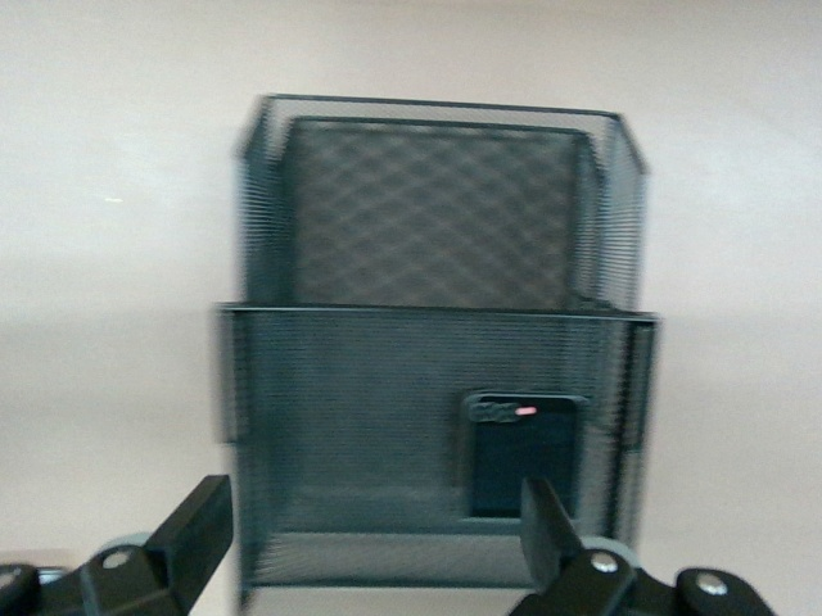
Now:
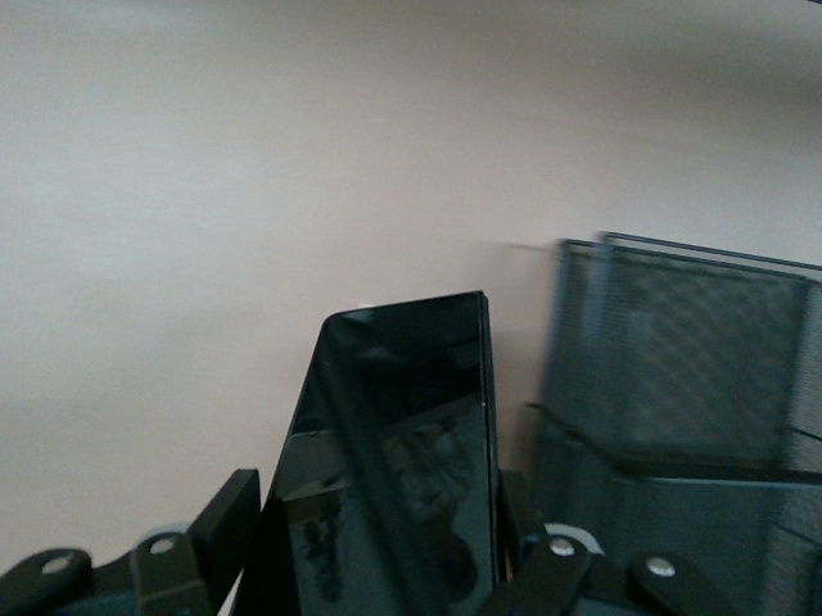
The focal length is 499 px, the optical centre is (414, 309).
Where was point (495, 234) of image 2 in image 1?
[226, 122]
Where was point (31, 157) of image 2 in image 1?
out of view
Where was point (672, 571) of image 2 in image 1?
on the gripper
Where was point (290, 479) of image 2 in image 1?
moved
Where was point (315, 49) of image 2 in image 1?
out of view
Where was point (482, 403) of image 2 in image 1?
moved
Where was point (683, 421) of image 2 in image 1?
[452, 296]
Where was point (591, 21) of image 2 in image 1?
out of view
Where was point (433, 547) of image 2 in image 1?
out of view
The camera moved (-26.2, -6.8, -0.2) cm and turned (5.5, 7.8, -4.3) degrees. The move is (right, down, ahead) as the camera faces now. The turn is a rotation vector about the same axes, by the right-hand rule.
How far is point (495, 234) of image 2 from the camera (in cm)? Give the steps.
Same point in image 1: (226, 122)
Lens distortion: small
With the camera's turn undone = (226, 122) rotated by (-5.5, -7.8, 4.3) degrees = (165, 149)
Disparity in x = 165 − 495 = -330 px
Pixels from centre = 165 − 414 = -249 px
Depth = (focal length × move right − pixels from centre × move ahead) ÷ disparity = (499 × (-26.2) − (-249) × (-0.2)) ÷ (-330) = (-13073.8 − 49.8) ÷ (-330) = -13123.6 ÷ (-330) = 39.8 cm
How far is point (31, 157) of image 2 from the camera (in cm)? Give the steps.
Same point in image 1: out of view, so can't triangulate
Depth by eye ≈ 34.4 cm
